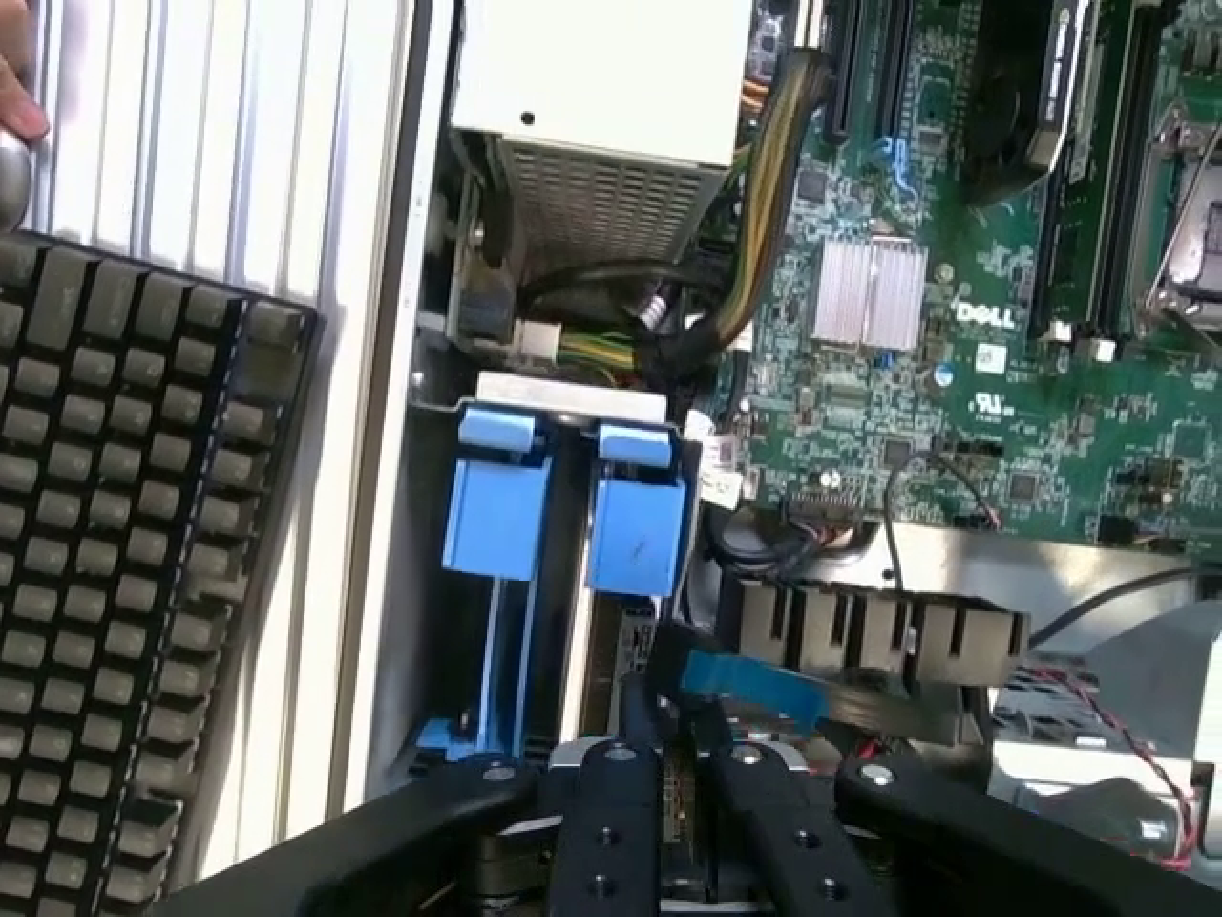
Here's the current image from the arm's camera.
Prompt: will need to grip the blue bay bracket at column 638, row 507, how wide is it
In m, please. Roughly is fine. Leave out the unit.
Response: 0.02

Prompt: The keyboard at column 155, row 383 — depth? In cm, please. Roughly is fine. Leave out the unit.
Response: 29

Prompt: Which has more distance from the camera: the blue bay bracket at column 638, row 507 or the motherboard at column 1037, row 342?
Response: motherboard

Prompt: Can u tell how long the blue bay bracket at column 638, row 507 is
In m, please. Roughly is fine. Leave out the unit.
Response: 0.04

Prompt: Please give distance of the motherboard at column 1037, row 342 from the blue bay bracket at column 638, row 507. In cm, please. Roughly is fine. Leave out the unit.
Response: 24

